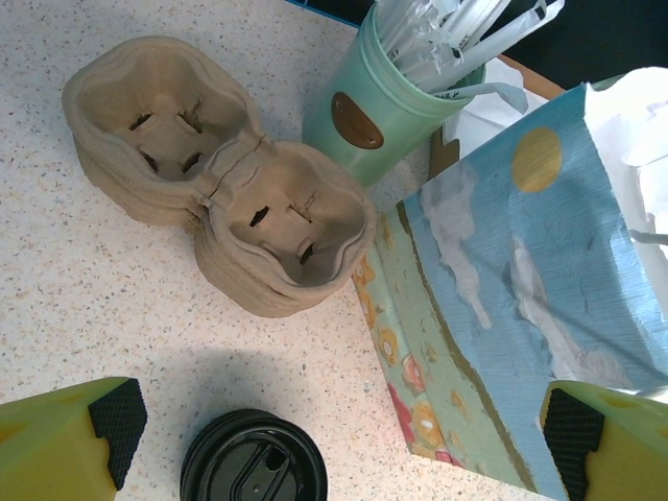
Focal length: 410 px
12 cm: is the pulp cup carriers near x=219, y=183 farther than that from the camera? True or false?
True.
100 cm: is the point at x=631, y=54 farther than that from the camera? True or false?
False.
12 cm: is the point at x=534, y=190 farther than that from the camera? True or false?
True.
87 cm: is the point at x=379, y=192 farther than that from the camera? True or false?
False.
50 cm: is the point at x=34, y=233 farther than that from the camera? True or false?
False.
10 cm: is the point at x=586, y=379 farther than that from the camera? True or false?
True.
